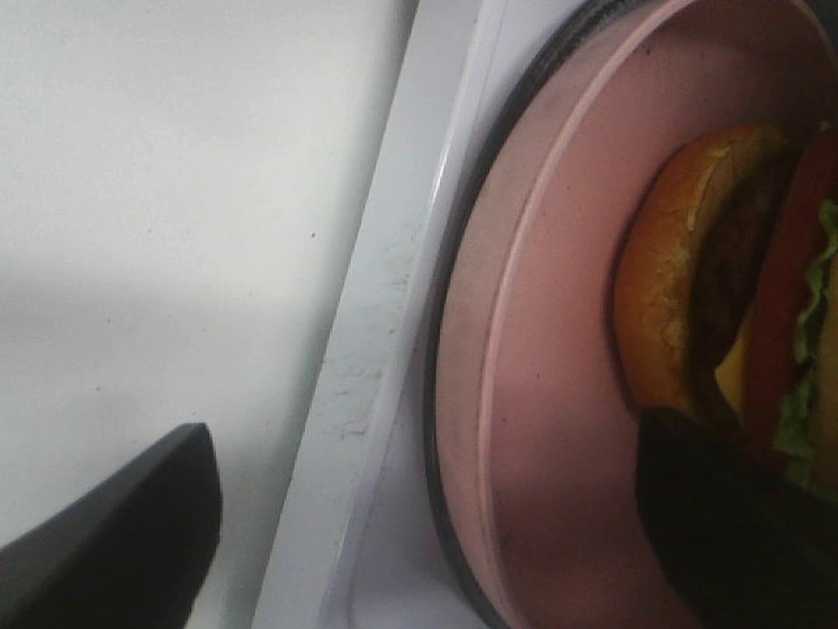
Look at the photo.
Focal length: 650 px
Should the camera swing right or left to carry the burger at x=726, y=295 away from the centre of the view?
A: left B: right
A
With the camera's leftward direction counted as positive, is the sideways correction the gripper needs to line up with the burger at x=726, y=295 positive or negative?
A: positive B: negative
B
